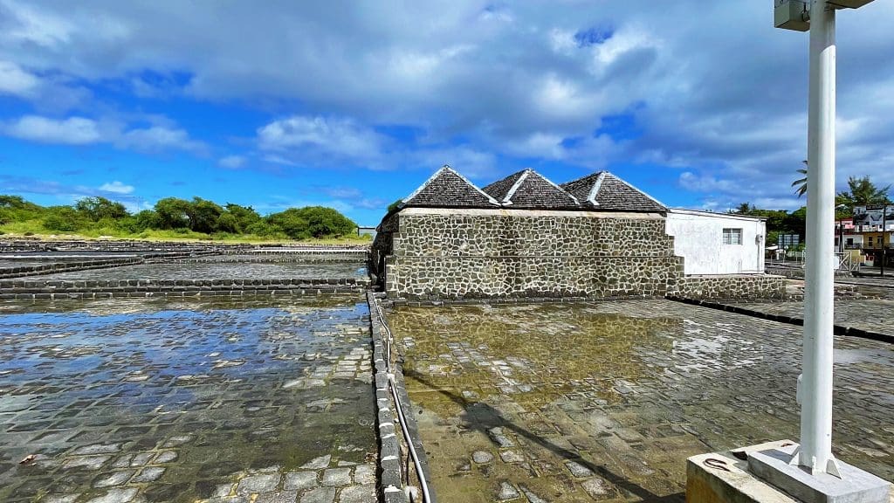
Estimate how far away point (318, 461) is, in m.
3.519
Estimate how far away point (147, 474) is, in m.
3.324
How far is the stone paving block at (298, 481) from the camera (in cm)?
326.8
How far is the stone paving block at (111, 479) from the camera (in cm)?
327.1
